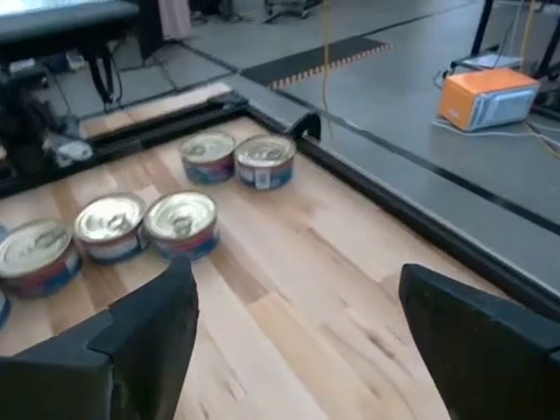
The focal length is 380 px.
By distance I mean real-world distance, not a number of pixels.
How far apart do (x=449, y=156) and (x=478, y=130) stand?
390mm

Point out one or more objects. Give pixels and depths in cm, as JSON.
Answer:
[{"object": "gold-lidded tins", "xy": [182, 222], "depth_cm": 43.7}, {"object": "black frame rail", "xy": [392, 208], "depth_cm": 49.0}]

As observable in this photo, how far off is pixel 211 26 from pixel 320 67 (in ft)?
5.98

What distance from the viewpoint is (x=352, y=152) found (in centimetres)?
222.4

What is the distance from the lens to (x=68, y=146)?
1.957 feet

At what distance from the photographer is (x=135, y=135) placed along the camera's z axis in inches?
26.09

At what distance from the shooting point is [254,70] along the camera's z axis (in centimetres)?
324.6

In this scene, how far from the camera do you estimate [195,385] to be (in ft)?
1.08

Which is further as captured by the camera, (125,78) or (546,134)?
(125,78)

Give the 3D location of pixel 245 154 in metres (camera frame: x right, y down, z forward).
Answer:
(-0.049, -0.079, 0.538)

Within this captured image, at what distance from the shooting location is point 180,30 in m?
3.86

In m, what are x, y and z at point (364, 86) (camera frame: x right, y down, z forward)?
(0.647, -0.945, 2.928)

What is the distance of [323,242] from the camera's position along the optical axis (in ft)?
1.51

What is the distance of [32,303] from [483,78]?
265.8 centimetres

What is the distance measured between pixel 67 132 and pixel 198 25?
4.35 metres

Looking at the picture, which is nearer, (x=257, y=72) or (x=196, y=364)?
(x=196, y=364)

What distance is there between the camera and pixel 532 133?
7.562 feet

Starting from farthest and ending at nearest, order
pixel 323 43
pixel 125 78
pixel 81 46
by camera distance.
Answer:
pixel 323 43 → pixel 125 78 → pixel 81 46
